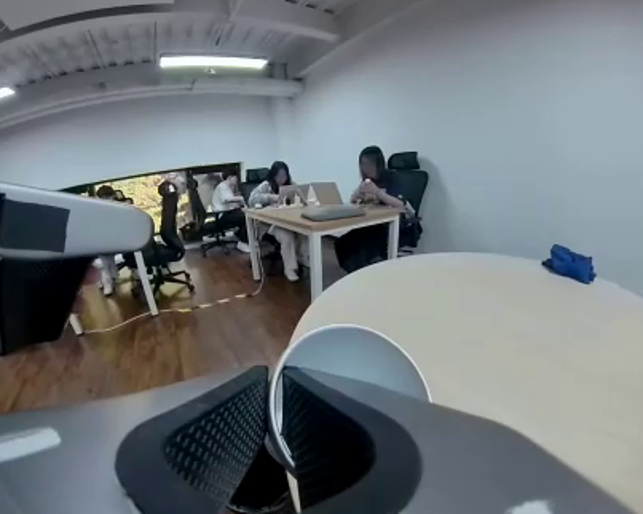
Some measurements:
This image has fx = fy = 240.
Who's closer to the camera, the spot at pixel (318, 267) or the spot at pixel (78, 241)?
The spot at pixel (78, 241).
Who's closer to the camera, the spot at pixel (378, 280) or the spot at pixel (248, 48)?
The spot at pixel (378, 280).
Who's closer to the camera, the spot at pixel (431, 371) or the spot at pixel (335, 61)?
The spot at pixel (431, 371).
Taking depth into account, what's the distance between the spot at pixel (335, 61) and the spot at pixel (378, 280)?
2.91 metres.
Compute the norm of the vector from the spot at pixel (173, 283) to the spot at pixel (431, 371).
2.53 metres.
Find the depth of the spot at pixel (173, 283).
2.19 metres.
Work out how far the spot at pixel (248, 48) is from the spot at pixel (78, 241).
3.63 metres.
